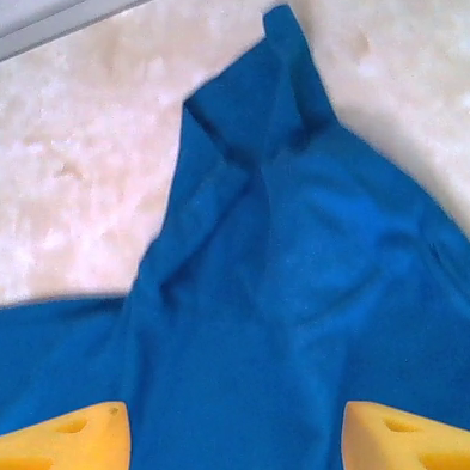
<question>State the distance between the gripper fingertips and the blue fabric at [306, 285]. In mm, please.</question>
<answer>163 mm</answer>
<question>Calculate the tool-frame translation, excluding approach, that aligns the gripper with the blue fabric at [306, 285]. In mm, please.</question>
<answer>right 39 mm; down 55 mm</answer>
